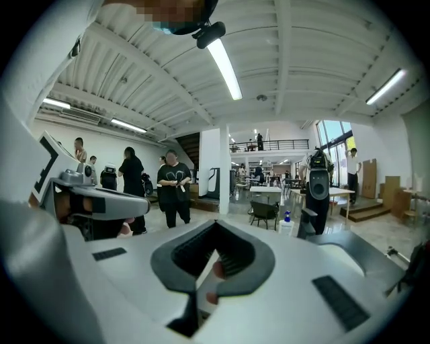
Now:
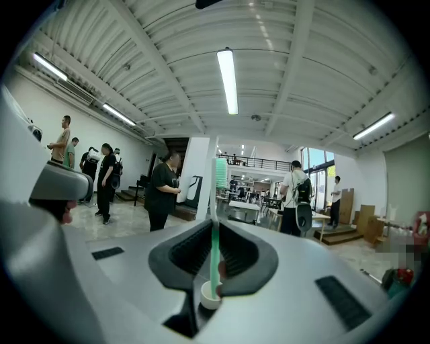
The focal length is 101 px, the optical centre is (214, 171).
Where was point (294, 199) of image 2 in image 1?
moved
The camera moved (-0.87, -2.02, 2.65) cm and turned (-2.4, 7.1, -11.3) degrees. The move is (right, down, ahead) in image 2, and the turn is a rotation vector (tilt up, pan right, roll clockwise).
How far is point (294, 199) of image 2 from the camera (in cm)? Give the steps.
In image 1: it moved, so can't triangulate
Depth ≈ 123.3 cm
